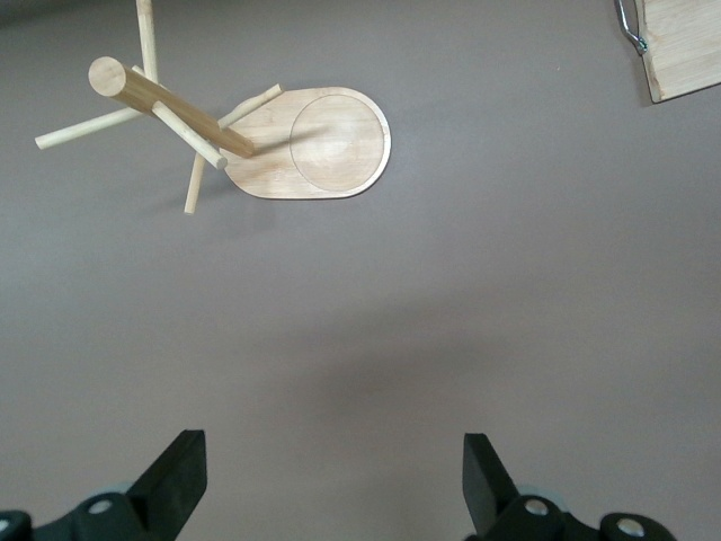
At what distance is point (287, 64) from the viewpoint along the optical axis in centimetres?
54.8

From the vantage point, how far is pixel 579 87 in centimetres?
53.8

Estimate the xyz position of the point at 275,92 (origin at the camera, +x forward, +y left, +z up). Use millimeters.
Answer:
(417, 85, 175)

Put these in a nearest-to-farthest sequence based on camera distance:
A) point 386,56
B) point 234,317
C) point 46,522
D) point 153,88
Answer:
1. point 153,88
2. point 386,56
3. point 234,317
4. point 46,522

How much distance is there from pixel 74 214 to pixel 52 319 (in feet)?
0.494

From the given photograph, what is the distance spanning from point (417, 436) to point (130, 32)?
25.57 inches

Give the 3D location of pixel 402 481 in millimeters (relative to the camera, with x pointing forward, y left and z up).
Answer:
(608, -54, -289)

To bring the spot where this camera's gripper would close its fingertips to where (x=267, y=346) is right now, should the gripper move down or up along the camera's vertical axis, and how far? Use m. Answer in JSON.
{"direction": "down", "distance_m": 0.034}

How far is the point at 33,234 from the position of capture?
0.586 m

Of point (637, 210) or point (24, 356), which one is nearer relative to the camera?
point (637, 210)

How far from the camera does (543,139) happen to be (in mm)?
547

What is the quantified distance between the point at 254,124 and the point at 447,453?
50.8cm

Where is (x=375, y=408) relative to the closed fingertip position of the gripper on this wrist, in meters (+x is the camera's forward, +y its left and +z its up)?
(0.433, -0.026, -0.120)

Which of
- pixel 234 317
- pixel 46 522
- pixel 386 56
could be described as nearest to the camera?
pixel 386 56

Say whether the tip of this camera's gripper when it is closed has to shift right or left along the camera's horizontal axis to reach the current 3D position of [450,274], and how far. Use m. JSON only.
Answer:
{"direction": "right", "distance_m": 0.123}

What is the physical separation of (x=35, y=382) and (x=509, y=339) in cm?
66.2

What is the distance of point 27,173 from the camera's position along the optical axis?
1.890 feet

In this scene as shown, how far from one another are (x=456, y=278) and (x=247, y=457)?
0.383 m

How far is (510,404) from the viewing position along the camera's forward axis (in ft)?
1.933

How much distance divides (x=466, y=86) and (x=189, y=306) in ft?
1.512

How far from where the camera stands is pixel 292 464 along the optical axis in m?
0.612

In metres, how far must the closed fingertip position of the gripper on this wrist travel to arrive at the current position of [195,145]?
0.229

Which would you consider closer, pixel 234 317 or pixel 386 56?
pixel 386 56

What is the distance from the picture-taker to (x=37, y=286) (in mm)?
595

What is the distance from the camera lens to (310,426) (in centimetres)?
60.4

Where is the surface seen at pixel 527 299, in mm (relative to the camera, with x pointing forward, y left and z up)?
(572, -215, -31)

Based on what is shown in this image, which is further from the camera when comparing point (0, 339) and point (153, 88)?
point (0, 339)
